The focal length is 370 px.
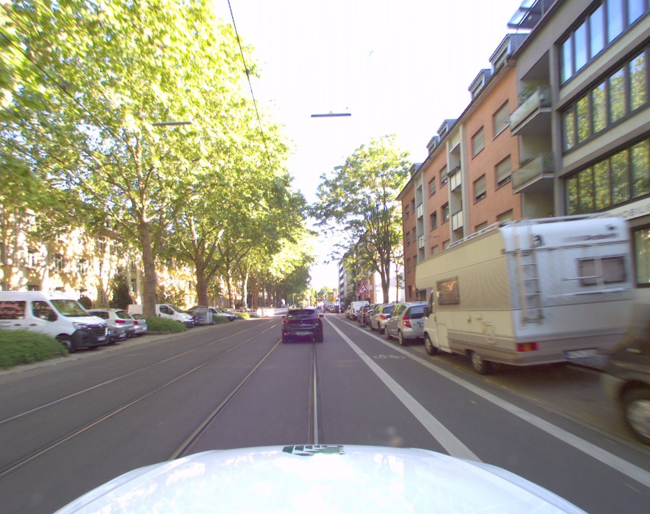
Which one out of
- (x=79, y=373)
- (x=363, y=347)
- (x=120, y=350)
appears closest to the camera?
(x=79, y=373)

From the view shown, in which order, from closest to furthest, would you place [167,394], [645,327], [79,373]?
[645,327]
[167,394]
[79,373]

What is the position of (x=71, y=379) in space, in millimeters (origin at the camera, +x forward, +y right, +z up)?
(8167, -5882, -2804)

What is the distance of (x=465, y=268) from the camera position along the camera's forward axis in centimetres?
823

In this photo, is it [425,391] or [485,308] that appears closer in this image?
[425,391]

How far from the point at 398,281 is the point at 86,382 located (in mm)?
46480

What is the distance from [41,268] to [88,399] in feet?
101

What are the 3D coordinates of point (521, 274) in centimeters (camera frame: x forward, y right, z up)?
(670, 341, -33)

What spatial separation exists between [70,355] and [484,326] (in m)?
13.6

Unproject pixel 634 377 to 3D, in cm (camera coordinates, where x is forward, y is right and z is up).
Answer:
(416, 340, -132)

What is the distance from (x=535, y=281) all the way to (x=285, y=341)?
1002cm

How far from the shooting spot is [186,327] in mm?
25386

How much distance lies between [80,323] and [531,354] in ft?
48.1

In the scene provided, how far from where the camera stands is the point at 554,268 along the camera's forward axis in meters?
6.73

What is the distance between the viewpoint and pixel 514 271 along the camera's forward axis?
22.0 feet

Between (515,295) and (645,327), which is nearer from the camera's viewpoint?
(645,327)

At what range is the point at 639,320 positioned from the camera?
3980mm

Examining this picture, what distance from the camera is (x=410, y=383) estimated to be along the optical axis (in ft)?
23.2

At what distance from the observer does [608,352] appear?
4.57 meters

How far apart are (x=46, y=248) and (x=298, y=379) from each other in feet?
109

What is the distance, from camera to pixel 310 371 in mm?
8388

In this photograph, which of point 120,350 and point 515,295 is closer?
point 515,295

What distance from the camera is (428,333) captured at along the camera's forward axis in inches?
438
